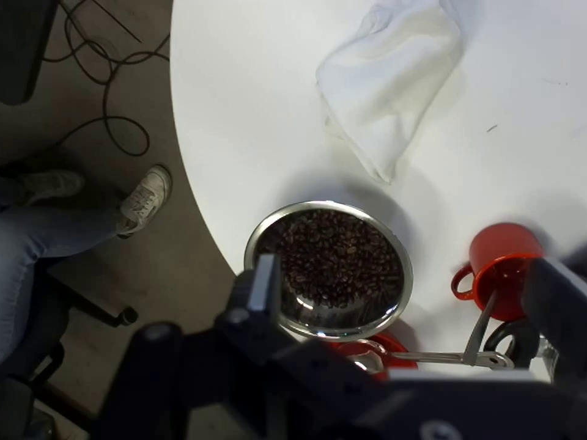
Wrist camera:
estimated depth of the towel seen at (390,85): 457 mm
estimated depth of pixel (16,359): 1274 mm
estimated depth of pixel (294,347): 96 mm
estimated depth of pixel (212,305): 1812 mm
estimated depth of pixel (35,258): 1137 mm
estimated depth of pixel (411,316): 639 mm
